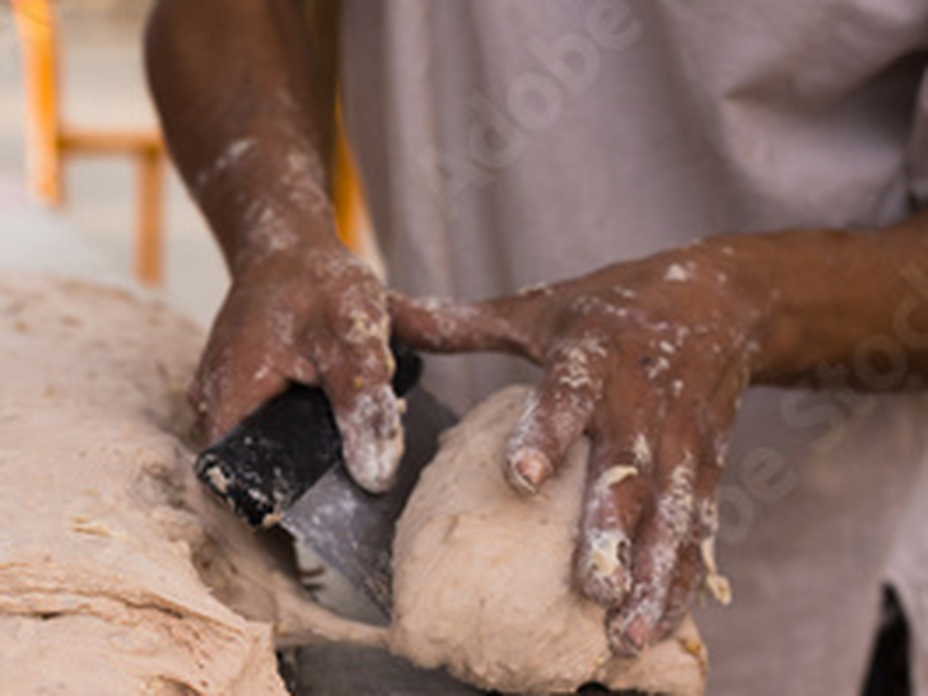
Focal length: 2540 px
Of the scraper handle at (285, 449) and the spot at (852, 463), the camera is farther from the spot at (852, 463).
The distance of the scraper handle at (285, 449) from the spot at (653, 526) is about 0.167 m.
The spot at (467, 536) and the spot at (113, 498) are 0.159 m apart.
The estimated depth of the spot at (653, 526) from the camera is 1.112 m.
By my estimate, the spot at (113, 498) is 1.146 m from the camera.
